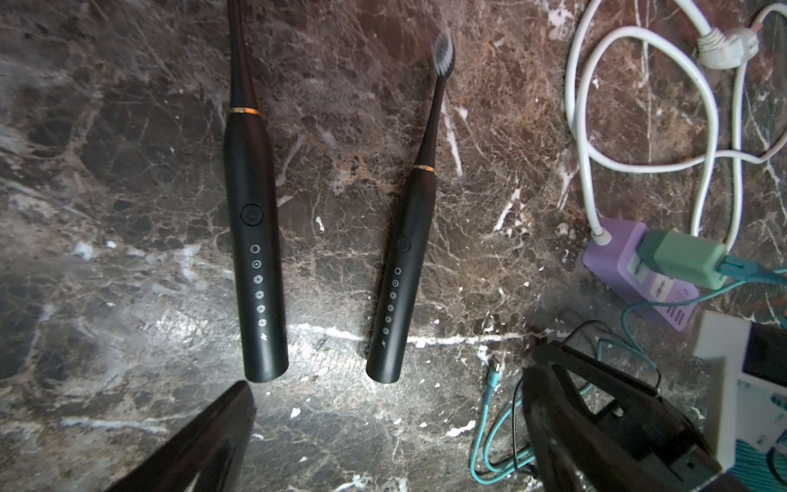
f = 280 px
Give the horizontal offset in the image from the fingertips to the green adapter located at (x=681, y=257). Measure in inches. Use a full sentence.

For the fingers to line up with the green adapter located at (x=681, y=257), the hand should shift 9.3 inches right.

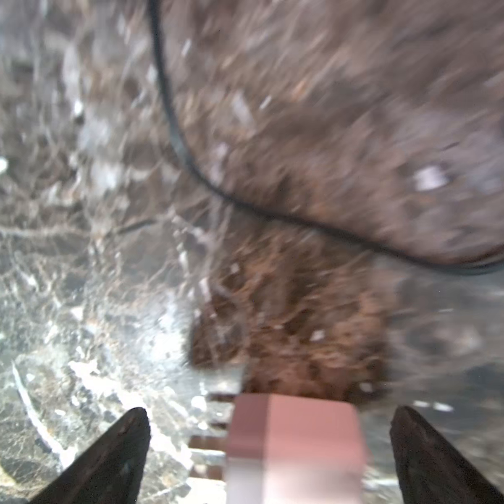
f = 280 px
Give the horizontal offset in the image from the fingertips to the pink plug block located at (x=296, y=445). Measure in inches. Use a full sentence.

For the fingers to line up with the pink plug block located at (x=296, y=445), the hand should shift 0.3 inches right.

